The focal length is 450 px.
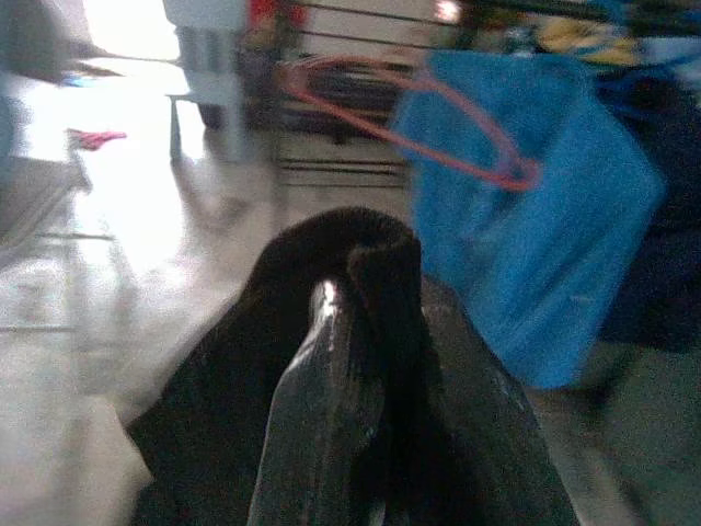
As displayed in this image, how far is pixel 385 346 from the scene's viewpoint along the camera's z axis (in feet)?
0.223

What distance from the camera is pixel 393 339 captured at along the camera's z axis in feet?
0.222

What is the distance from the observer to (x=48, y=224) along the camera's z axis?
80.8 cm

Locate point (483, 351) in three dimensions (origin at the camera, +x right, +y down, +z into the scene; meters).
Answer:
(0.019, 0.013, 0.068)

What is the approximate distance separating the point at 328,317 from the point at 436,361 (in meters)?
0.017

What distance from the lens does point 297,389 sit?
63 mm

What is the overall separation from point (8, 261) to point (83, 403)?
377 mm

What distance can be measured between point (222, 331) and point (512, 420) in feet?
0.254

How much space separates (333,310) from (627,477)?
111.5 cm

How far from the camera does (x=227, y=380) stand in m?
0.113

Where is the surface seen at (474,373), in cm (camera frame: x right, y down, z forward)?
(1.7, 1.5, 6.3)

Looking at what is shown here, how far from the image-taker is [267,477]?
5.8 centimetres

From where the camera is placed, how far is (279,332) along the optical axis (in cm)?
10.9

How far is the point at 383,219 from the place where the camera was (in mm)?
86

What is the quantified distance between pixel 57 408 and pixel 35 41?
72.6cm

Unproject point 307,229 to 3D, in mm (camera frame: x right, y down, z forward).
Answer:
(-11, -8, 102)

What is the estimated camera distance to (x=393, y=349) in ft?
0.222
